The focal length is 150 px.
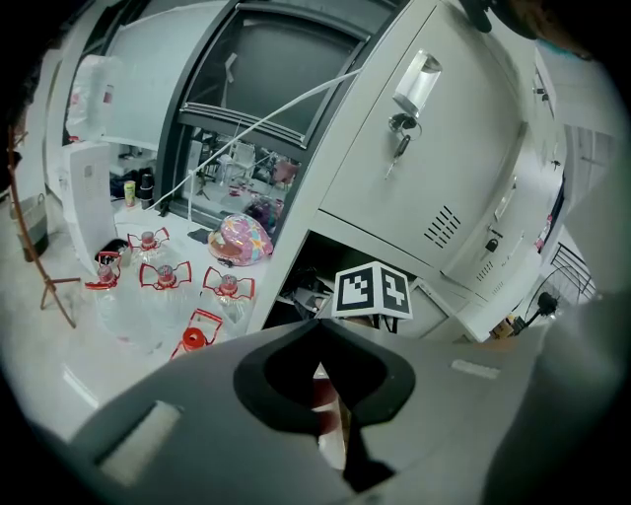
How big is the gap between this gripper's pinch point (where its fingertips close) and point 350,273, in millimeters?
96

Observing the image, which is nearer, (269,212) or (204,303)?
(204,303)

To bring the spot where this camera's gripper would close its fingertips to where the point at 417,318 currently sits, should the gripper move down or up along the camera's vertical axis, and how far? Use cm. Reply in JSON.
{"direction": "down", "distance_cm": 8.4}

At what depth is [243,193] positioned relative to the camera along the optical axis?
1290 mm

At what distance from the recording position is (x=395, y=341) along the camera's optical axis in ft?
0.233

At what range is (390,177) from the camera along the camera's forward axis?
0.529 ft

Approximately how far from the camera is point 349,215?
0.186 metres

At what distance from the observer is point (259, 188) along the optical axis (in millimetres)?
2921

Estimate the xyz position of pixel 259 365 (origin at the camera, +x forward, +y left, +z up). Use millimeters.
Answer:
(52, 25, -49)

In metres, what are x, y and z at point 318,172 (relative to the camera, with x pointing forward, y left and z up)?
(0.155, -0.001, 0.088)

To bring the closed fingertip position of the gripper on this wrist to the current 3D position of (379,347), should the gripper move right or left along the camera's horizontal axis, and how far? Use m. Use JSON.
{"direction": "right", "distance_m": 0.024}

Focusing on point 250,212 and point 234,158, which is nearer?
point 250,212

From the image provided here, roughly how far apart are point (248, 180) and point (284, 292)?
328.1 centimetres

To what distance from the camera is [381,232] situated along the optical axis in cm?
20.1

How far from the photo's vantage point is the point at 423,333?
0.772 ft

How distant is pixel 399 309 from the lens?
0.155 meters

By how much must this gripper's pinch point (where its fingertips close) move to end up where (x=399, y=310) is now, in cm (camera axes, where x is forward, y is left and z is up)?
(4.4, -8.8, -1.7)

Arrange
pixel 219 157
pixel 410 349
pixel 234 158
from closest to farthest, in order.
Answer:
pixel 410 349 < pixel 219 157 < pixel 234 158

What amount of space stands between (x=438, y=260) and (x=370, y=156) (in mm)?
230

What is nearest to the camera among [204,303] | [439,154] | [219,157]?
[439,154]

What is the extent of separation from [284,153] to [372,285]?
78.6 cm

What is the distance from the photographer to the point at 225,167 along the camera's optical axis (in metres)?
2.495

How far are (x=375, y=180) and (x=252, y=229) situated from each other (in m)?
0.653

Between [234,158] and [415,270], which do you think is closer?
[415,270]

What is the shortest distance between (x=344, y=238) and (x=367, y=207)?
0.051m

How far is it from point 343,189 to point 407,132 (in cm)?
10.7

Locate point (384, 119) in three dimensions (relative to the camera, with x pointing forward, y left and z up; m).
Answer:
(0.126, -0.074, 0.146)
